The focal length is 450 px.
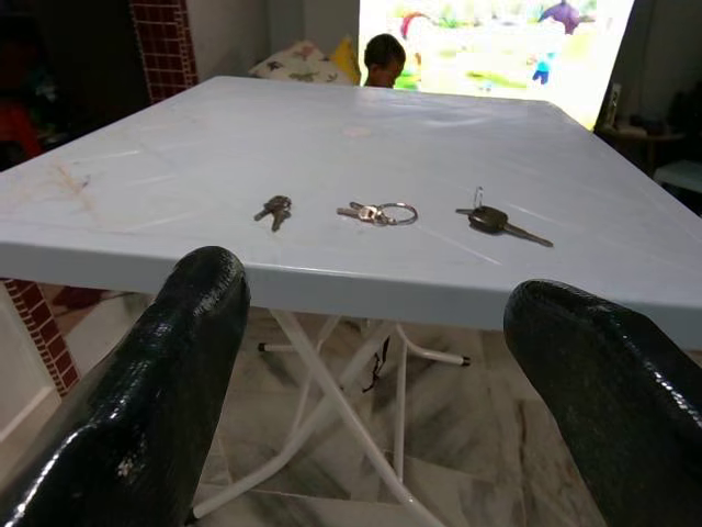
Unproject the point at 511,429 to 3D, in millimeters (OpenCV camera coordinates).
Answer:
(366, 390, 1048)

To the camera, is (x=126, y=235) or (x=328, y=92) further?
(x=328, y=92)

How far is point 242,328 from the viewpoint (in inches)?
3.97

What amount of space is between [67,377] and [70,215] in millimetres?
828

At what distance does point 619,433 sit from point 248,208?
428 millimetres

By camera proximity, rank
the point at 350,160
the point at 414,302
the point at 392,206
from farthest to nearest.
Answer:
the point at 350,160, the point at 392,206, the point at 414,302

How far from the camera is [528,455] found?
3.257ft

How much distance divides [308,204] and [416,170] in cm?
16.0

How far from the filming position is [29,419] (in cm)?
99.6

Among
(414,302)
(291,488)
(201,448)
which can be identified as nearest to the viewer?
(201,448)

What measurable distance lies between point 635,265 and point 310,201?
1.003ft

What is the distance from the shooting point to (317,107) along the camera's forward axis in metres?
0.87

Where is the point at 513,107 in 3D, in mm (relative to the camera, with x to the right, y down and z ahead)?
(319, -315, 899)

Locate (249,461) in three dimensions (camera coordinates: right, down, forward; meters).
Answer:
(-0.232, 0.435, 0.980)

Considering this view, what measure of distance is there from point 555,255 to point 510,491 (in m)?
0.73

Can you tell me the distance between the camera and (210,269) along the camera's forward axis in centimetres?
8.9

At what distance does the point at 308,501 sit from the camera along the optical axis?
906mm

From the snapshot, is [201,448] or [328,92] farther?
[328,92]

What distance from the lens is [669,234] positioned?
16.47 inches

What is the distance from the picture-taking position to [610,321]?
0.07 meters

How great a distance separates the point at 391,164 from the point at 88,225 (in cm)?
34.6

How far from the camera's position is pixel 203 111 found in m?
0.84
